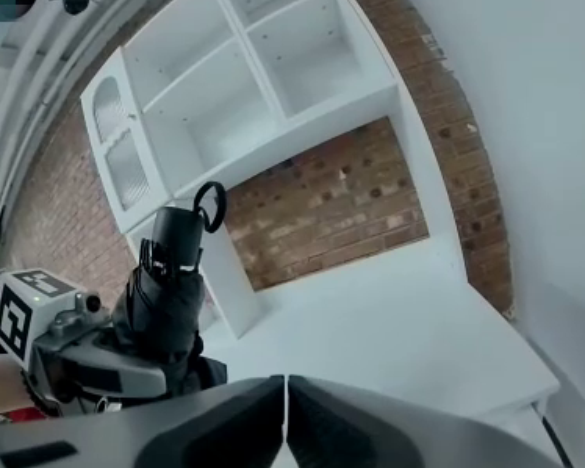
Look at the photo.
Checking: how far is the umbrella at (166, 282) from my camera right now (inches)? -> around 7.0 inches
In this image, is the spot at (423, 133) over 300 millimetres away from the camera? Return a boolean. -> true
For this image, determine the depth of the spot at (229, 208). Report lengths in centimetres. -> around 100.7 centimetres
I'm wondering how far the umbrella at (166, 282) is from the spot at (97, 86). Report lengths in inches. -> around 42.2 inches
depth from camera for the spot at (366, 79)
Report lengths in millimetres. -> around 683 millimetres
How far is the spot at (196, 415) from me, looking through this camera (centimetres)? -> around 5.8 centimetres
